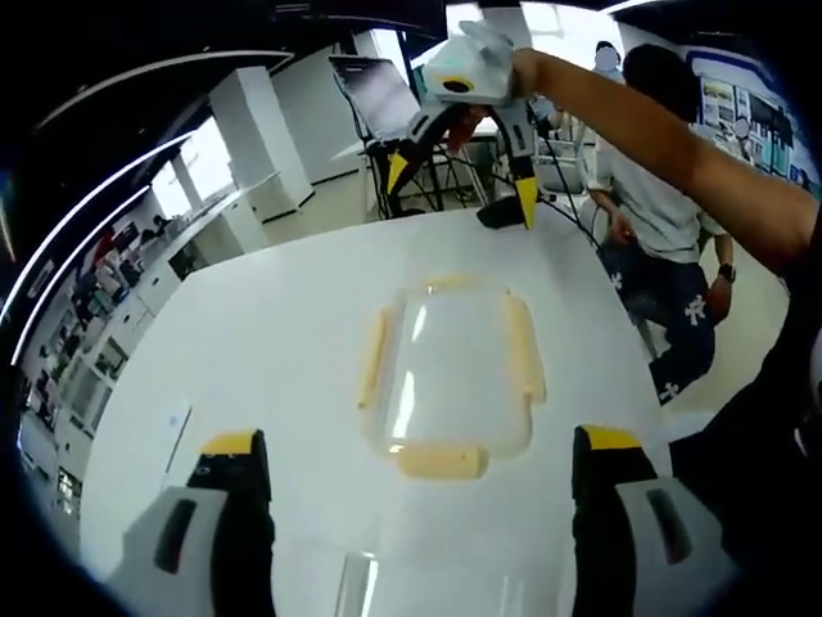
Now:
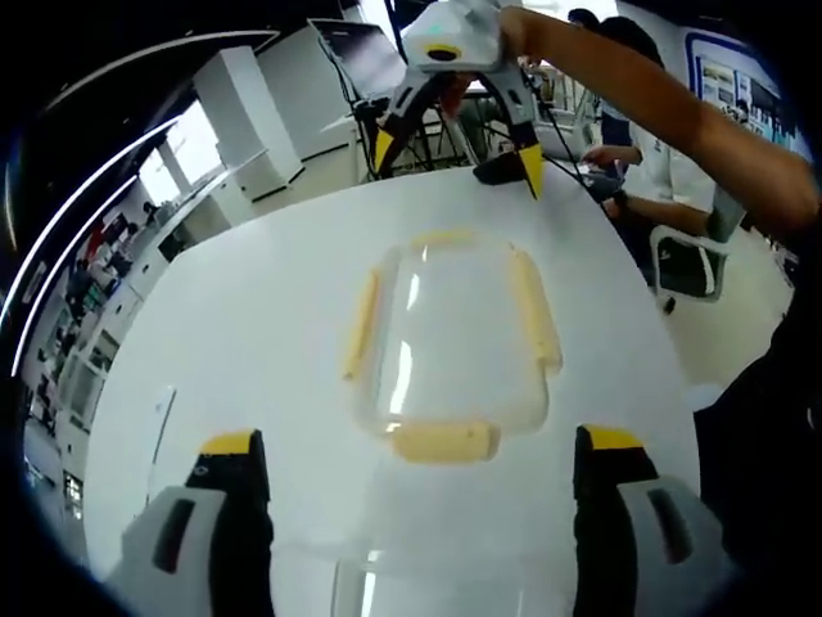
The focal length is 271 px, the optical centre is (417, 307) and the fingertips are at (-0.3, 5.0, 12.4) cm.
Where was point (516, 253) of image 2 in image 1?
[512, 298]
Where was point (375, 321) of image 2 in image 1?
[384, 357]
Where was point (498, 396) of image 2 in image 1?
[489, 425]
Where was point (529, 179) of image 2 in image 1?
[526, 221]
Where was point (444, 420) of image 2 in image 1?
[442, 444]
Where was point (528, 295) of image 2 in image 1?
[520, 336]
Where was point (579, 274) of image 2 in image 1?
[568, 316]
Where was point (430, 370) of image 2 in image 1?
[432, 401]
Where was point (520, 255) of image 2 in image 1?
[515, 299]
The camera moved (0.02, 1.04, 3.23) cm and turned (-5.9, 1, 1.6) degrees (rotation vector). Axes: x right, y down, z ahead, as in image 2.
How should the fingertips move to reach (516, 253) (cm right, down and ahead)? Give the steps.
In image 1: (512, 298)
Lens distortion: too large to triangulate
Estimated depth ~ 24.9 cm
Right of the camera ~ 9.7 cm
Down from the camera ~ -5.2 cm
Offset = (right, down, depth) - fingertips = (9.7, -5.2, 24.9) - (-0.3, 5.0, 12.4) = (10.0, -10.2, 12.5) cm
Would the fingertips close on that exact spot? no
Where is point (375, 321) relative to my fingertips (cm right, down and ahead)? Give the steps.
In image 1: (384, 357)
Lens distortion: small
Without the rotation = (384, 357) rotated by (5.9, -1, -1.6) degrees = (381, 330)
Disparity in y = 330 - 321 = 9 px, too small to triangulate
Estimated depth ~ 23.8 cm
Right of the camera = (x - centre x) * depth / focal length = (375 - 417) * 23.8 / 271 = -3.7 cm
Down from the camera = (y - centre y) * depth / focal length = (321 - 307) * 23.8 / 271 = 1.2 cm
Offset = (right, down, depth) - fingertips = (-3.7, 1.2, 23.8) - (-0.3, 5.0, 12.4) = (-3.4, -3.8, 11.4) cm
Would the fingertips close on that exact spot? no
